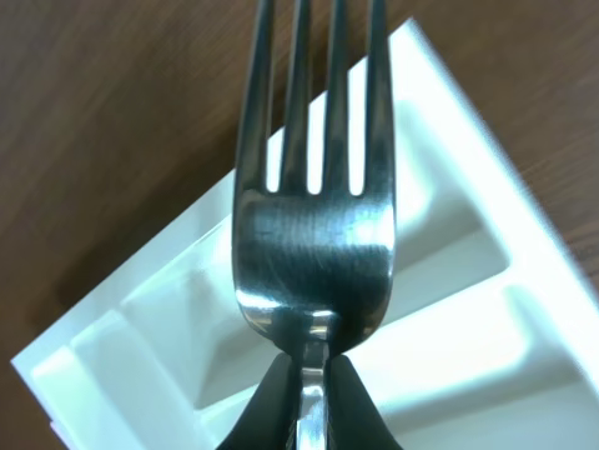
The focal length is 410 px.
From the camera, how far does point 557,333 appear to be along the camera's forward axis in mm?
220

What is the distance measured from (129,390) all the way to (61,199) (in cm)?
17.8

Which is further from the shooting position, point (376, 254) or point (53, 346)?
point (53, 346)

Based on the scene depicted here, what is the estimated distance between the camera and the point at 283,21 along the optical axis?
238 mm

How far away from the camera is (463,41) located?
0.20 metres

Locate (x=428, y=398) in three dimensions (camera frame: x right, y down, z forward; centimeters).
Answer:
(8.6, 11.4, 26.4)

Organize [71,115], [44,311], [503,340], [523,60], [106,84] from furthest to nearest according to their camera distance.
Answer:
[44,311], [71,115], [106,84], [503,340], [523,60]

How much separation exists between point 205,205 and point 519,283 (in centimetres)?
16.9

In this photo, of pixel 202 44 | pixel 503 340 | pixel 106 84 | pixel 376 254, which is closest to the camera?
pixel 376 254

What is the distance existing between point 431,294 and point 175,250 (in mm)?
156

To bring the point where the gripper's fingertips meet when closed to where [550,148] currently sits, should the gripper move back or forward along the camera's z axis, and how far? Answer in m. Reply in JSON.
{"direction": "forward", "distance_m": 0.106}

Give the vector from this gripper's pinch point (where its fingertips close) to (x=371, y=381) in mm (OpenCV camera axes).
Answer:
(48, 74, 185)

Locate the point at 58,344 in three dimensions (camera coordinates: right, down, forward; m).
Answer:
(-0.203, 0.100, 0.344)

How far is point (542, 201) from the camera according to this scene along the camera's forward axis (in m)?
0.21

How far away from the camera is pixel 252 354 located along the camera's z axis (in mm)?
305

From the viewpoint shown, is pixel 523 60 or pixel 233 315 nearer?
pixel 523 60

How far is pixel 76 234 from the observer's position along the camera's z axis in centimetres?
37.1

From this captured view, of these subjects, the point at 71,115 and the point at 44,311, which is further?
the point at 44,311

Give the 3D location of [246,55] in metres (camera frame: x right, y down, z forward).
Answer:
(-0.033, -0.107, 0.256)

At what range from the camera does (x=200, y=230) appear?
9.66 inches

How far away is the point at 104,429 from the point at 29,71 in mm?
312

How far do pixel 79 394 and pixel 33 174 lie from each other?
0.666ft

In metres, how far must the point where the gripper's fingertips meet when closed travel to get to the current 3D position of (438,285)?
0.13

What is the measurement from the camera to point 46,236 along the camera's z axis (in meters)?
0.39

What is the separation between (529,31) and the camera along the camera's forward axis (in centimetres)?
19.2

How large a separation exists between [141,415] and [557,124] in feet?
1.17

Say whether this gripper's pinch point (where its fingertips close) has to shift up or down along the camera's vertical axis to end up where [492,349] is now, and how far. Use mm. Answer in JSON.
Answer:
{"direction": "down", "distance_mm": 40}
